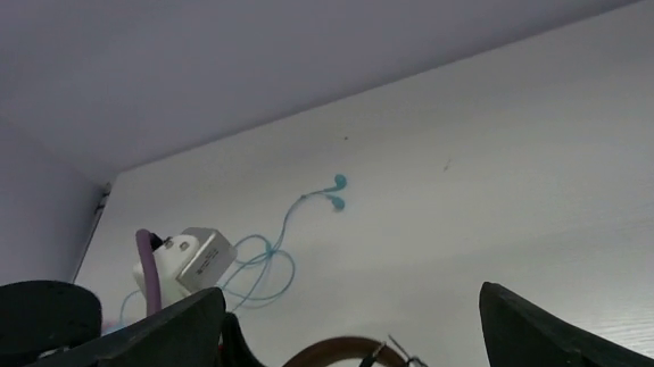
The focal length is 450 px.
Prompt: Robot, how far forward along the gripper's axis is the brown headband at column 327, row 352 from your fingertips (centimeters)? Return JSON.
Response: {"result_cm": 8.3}

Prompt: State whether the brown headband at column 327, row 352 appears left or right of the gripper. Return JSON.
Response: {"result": "left"}

